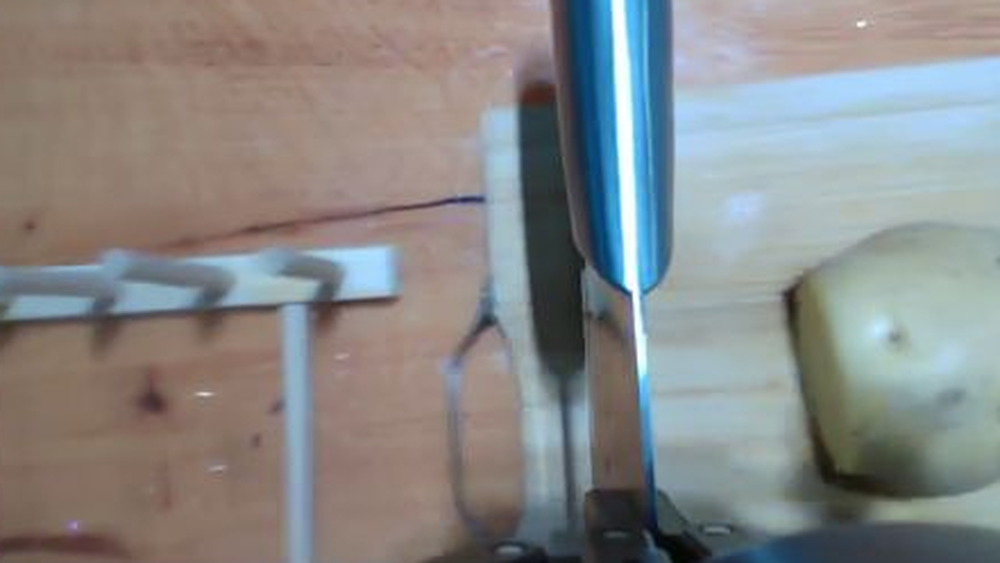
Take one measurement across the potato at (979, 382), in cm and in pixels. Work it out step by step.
True size ≈ 7.9 cm
Edges: (979, 230), (979, 486)
Size in pixels = 486 − 230 = 256 px
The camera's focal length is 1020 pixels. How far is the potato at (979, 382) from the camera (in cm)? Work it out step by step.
Distance = focal length × true size ÷ size in pixels = 1020 × 7.9 ÷ 256 = 31.5 cm
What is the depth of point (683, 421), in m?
0.371
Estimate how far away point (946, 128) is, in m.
0.370
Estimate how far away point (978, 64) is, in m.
0.370
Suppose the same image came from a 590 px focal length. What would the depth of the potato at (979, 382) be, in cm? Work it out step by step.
Distance = focal length × true size ÷ size in pixels = 590 × 7.9 ÷ 256 = 18.2 cm
